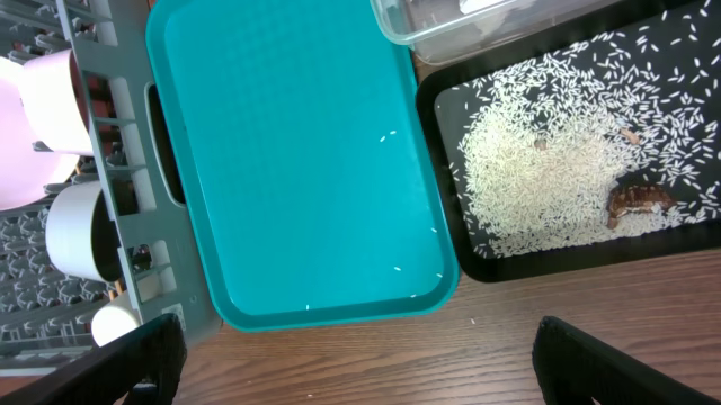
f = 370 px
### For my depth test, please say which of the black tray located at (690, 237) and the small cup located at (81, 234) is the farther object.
the small cup

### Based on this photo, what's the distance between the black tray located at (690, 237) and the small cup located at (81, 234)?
52.9 centimetres

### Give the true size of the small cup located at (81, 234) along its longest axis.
9.7 centimetres

